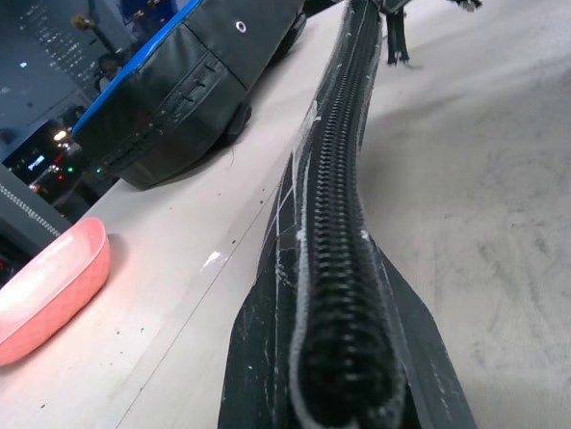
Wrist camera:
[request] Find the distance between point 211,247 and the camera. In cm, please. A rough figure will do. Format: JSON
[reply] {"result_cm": 27}
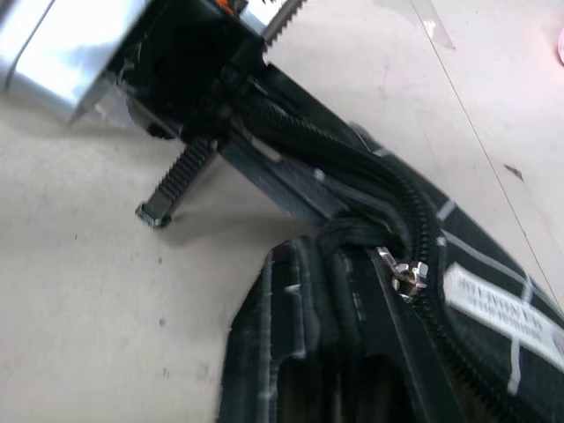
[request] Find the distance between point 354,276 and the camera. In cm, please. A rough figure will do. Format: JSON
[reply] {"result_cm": 7}
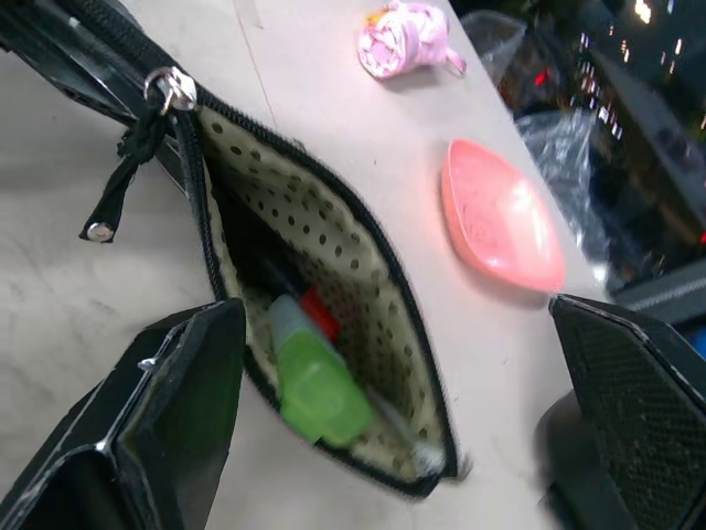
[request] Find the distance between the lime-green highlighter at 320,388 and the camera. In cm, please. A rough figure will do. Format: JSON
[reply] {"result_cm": 13}
